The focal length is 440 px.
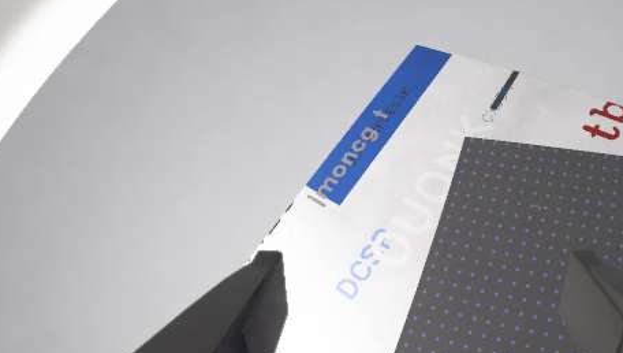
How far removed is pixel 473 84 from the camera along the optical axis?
1.117 ft

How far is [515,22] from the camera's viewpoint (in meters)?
1.491

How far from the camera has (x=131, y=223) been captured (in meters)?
1.891

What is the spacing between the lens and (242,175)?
171.1 centimetres

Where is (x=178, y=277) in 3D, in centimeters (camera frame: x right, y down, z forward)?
(-50.8, 37.6, 159.9)

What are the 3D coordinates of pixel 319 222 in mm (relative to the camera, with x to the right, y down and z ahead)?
(6, 35, 341)

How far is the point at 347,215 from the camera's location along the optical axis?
33.2 centimetres

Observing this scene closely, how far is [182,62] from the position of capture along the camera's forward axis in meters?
2.435

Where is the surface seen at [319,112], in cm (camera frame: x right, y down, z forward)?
(2.8, -24.5, 169.9)

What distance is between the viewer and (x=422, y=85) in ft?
1.195

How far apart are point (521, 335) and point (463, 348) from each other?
1.40 inches

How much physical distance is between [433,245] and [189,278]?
4.693 ft

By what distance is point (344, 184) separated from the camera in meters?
0.348

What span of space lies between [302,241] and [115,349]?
158.9cm

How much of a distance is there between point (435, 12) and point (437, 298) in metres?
1.690

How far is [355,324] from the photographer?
28.4cm
